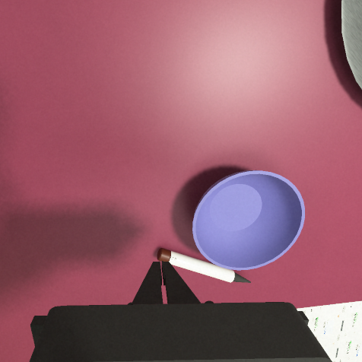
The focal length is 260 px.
**The bowl at (x=248, y=220): left or right of the hand?
[A] right
[B] left**
[A] right

**remaining TCP advance to the marker at (x=199, y=266)?
[A] 0.064 m
[B] 0.094 m
[C] 0.138 m
[D] 0.044 m**
[B] 0.094 m

**What move in the plane at right angles to the fingers makes the tool tip face the marker at (x=199, y=266) head-on?
[A] left: 0.052 m, up: 0.079 m
[B] right: 0.052 m, down: 0.079 m
[C] right: 0.052 m, up: 0.079 m
[D] left: 0.052 m, down: 0.079 m**
[B] right: 0.052 m, down: 0.079 m

